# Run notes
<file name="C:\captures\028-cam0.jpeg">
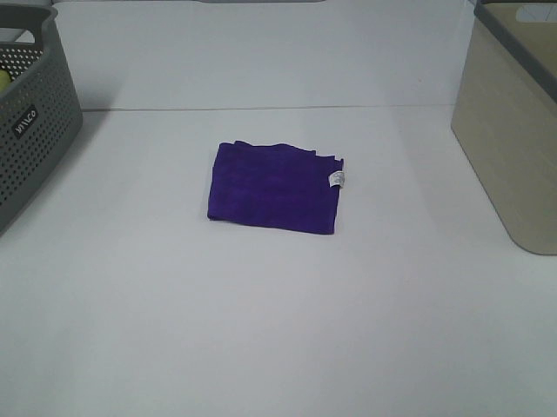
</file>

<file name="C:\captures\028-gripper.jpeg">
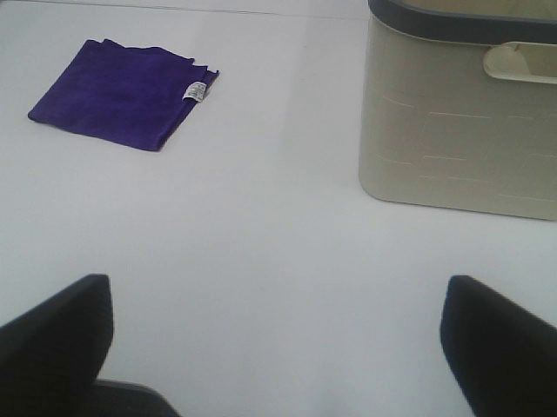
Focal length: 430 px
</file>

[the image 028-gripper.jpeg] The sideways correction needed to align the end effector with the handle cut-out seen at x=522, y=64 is 178mm right.
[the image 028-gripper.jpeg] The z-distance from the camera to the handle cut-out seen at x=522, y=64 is 313mm.
